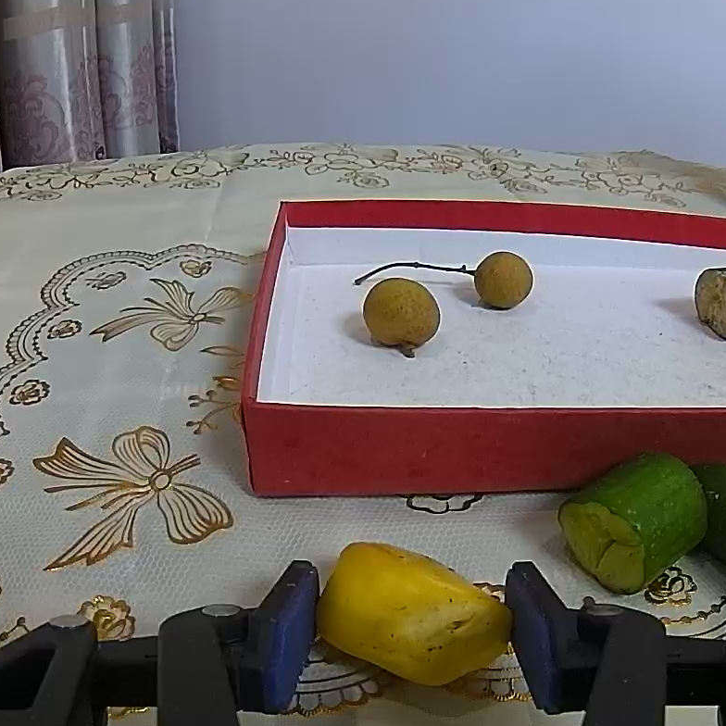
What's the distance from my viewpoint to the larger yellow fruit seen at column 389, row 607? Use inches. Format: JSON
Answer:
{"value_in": 5.5}
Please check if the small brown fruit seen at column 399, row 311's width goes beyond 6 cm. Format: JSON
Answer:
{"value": false}
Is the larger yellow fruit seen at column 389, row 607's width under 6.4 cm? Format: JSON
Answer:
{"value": true}
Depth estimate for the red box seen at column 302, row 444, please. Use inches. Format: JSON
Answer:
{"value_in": 7.8}
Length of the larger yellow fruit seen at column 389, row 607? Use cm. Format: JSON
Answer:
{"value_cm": 4.0}
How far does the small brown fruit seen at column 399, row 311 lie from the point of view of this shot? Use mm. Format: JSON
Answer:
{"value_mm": 273}
